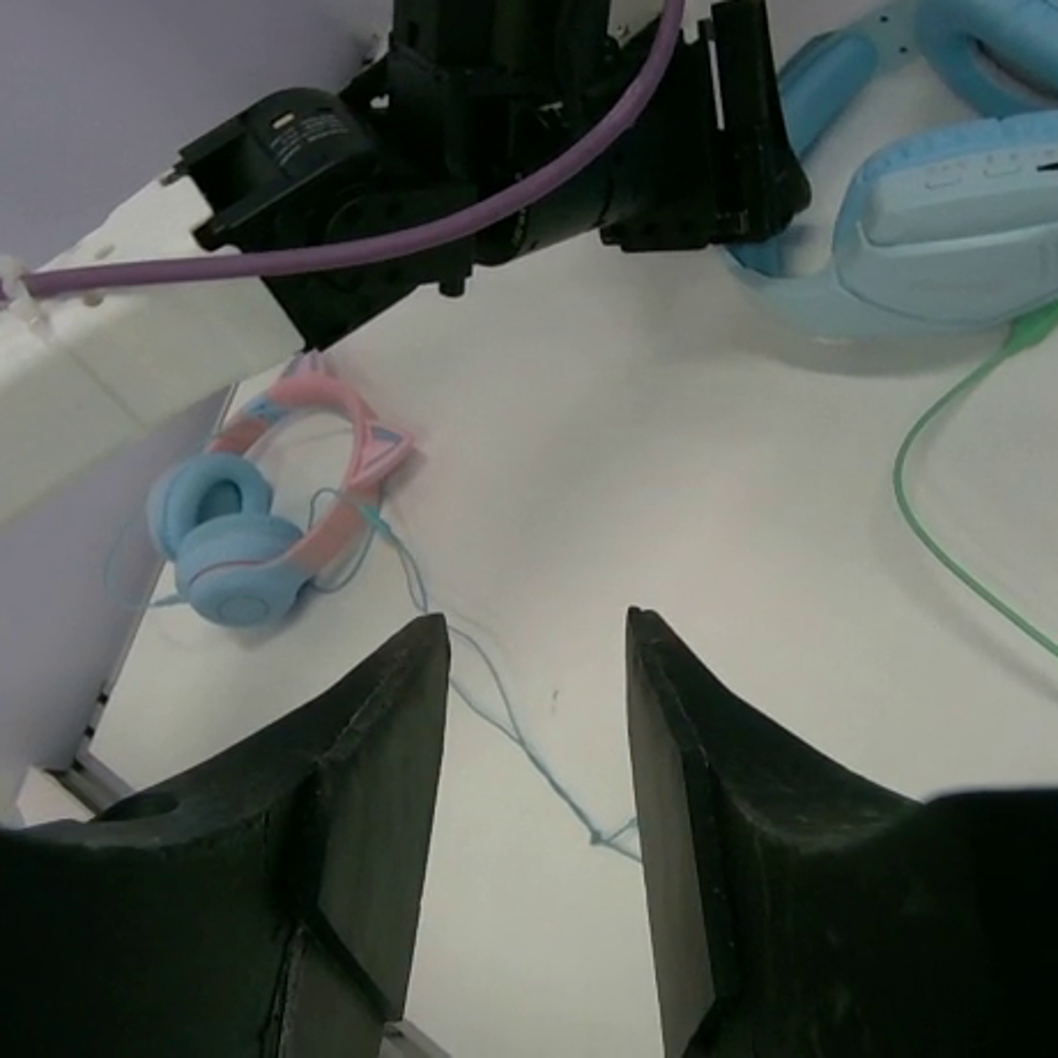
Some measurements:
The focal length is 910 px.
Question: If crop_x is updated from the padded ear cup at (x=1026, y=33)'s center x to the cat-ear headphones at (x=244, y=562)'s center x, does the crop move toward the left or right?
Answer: Left.

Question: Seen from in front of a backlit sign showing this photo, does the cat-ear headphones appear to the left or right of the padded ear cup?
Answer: Left.

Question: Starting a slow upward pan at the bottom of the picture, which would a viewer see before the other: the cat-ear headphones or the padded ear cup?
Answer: The cat-ear headphones.

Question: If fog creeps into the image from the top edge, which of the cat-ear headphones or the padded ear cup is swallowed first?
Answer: The padded ear cup.

